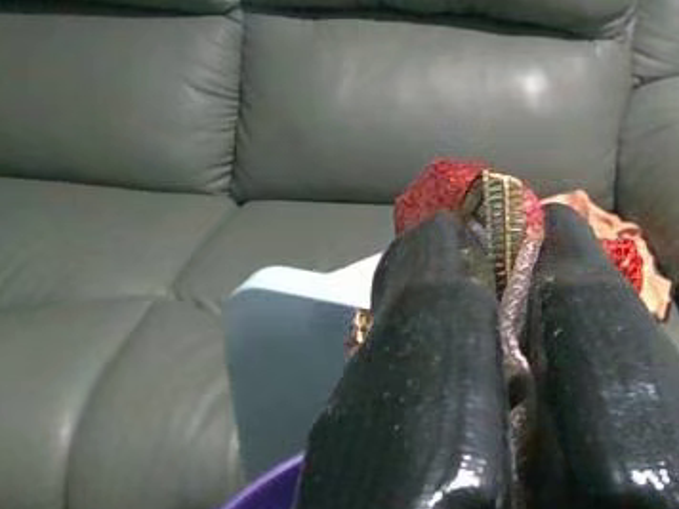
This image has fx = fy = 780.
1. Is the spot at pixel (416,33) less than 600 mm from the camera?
No.
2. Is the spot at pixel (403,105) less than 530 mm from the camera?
No.
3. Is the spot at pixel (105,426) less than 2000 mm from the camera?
Yes.
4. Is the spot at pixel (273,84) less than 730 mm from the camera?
No.
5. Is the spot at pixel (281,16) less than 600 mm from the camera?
No.
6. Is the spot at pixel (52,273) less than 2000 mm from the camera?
Yes.
